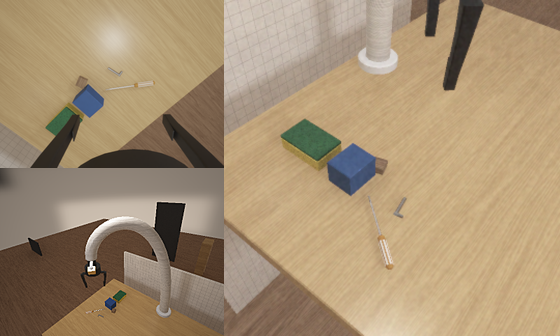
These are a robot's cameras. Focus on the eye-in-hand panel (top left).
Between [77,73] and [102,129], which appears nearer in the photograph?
[77,73]

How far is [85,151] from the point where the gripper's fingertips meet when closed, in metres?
0.396

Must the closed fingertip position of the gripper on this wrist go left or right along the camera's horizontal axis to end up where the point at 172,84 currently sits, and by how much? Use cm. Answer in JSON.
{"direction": "right", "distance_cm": 15.0}

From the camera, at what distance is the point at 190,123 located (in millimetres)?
1517

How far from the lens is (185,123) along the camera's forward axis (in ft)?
4.976

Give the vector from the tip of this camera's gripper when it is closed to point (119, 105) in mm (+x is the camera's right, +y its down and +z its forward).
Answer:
(11, 24, 294)

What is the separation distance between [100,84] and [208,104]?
1.318m

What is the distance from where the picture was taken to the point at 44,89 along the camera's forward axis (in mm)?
464

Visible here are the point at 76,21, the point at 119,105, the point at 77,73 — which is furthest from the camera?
the point at 119,105

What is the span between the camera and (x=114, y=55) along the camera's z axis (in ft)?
1.419

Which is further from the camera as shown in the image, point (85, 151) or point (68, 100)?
point (85, 151)

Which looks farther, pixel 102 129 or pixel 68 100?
pixel 102 129

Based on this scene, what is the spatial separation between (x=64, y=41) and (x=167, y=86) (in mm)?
288

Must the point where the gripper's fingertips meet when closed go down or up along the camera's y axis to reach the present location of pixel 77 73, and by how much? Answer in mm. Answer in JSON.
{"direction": "up", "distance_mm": 64}

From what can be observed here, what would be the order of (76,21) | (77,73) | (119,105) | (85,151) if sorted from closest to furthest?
1. (76,21)
2. (77,73)
3. (119,105)
4. (85,151)

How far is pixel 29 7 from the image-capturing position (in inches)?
15.62

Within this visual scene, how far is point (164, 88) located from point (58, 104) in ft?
0.950

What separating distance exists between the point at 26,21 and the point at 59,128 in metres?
0.280

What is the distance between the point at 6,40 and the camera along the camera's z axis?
0.421m

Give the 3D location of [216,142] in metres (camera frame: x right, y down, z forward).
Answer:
(0.961, 0.538, 1.583)

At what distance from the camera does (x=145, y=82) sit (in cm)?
44.8

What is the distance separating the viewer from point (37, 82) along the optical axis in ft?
1.499

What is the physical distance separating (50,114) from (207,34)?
1.501 ft

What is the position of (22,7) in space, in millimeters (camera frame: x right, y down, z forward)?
(-206, -177, 397)

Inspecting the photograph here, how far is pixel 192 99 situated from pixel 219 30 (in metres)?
1.142

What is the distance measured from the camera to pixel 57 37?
16.46 inches

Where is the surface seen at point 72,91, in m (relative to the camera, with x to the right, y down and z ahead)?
(-0.107, 0.020, 0.465)
